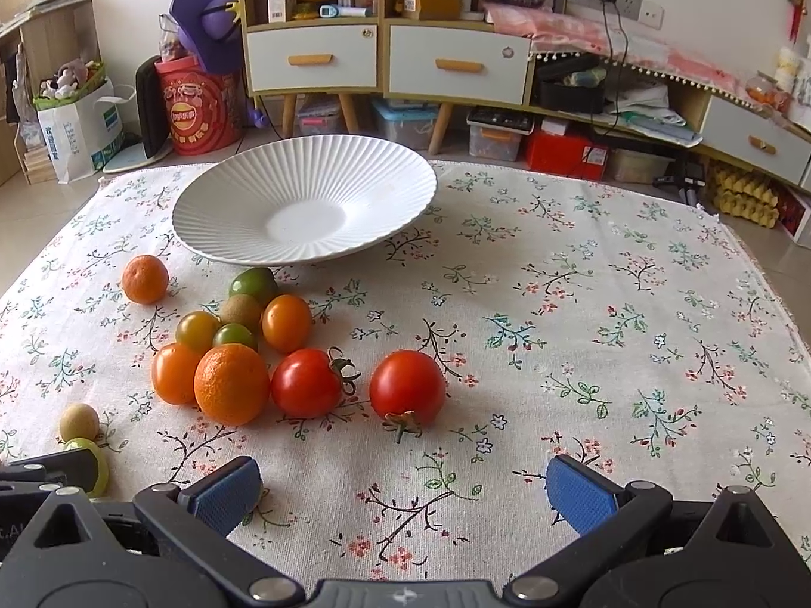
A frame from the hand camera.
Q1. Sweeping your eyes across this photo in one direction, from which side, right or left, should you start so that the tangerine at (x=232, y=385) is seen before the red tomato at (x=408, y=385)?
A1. Left

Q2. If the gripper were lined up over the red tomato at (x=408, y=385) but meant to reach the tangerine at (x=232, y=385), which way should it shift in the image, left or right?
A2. Left

